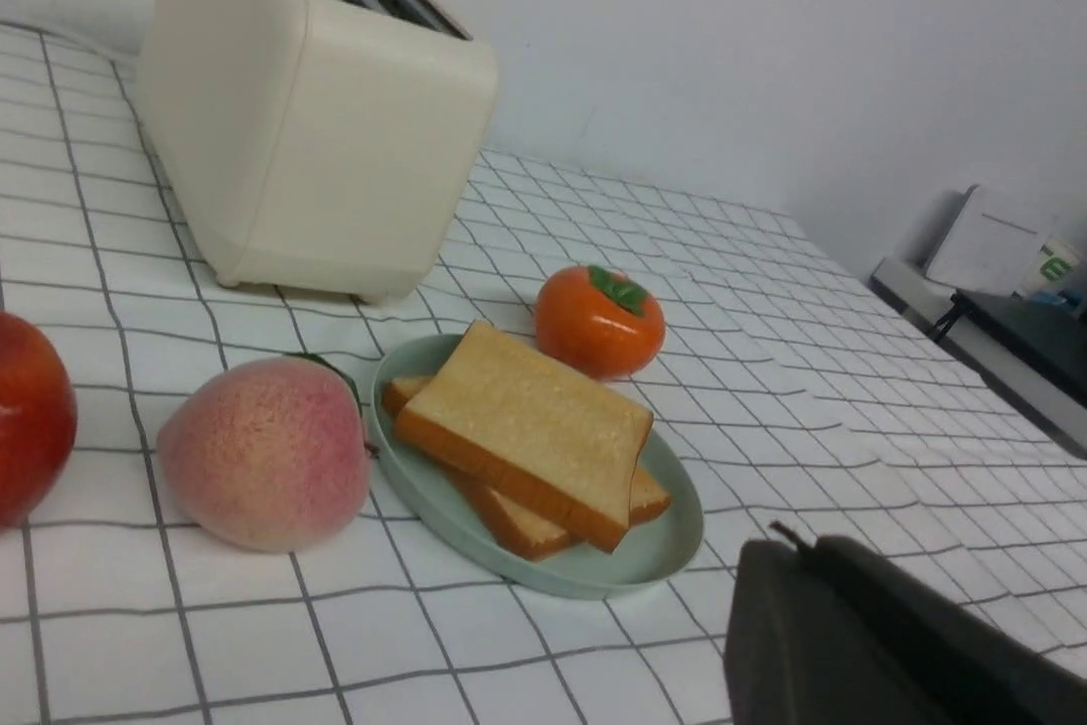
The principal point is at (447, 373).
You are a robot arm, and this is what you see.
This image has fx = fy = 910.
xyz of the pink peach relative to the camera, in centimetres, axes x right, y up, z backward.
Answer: [-6.4, -2.8, -31.4]
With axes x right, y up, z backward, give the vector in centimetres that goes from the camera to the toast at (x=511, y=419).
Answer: [3.1, -2.2, -44.3]
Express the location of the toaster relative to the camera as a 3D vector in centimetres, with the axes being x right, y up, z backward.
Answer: [-6.2, 12.8, -42.7]
